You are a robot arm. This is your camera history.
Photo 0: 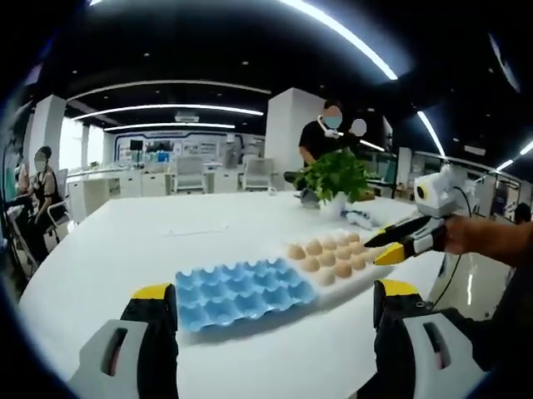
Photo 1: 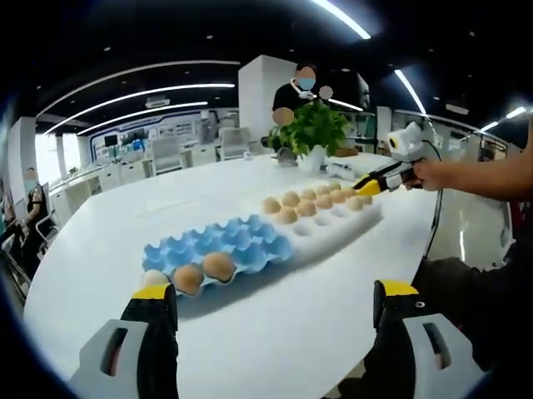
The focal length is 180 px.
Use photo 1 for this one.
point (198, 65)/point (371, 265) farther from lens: point (198, 65)
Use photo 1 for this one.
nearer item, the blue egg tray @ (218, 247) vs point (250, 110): the blue egg tray @ (218, 247)
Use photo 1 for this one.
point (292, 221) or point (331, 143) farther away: point (331, 143)
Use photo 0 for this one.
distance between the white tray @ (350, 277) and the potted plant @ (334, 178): 0.51 metres
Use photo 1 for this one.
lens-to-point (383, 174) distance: 0.34 metres
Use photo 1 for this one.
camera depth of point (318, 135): 0.70 metres
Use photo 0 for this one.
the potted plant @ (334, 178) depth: 0.74 metres
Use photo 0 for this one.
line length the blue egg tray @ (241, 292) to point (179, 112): 6.64 metres
